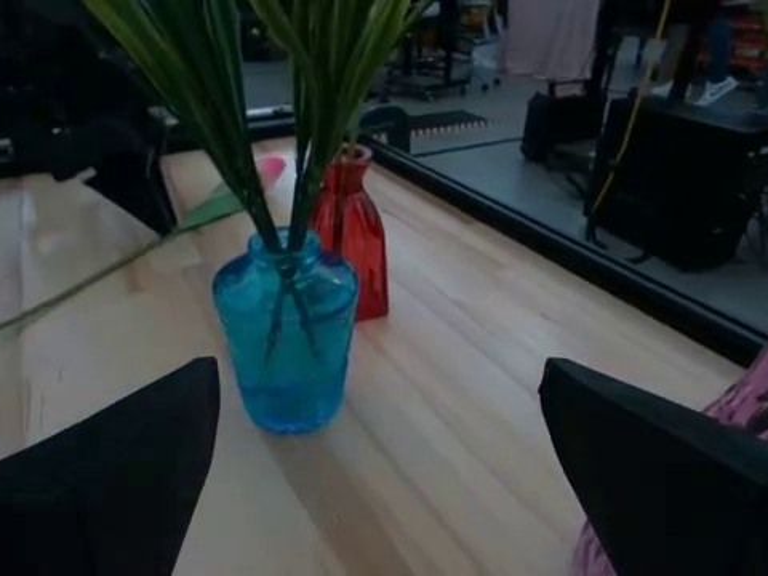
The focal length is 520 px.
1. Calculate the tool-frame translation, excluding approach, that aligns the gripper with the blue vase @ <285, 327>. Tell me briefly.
It's 3.4cm to the left and 4.3cm down.
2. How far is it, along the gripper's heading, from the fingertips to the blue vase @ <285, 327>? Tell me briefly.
Approximately 12.0cm.
